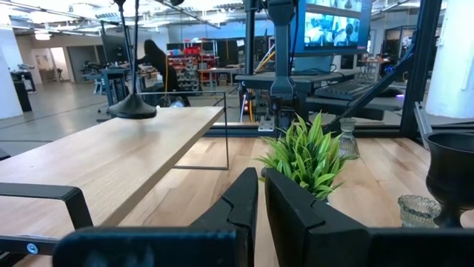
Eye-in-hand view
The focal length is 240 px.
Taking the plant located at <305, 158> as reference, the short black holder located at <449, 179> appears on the right side in the photo.
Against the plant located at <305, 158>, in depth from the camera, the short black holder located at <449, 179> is closer.
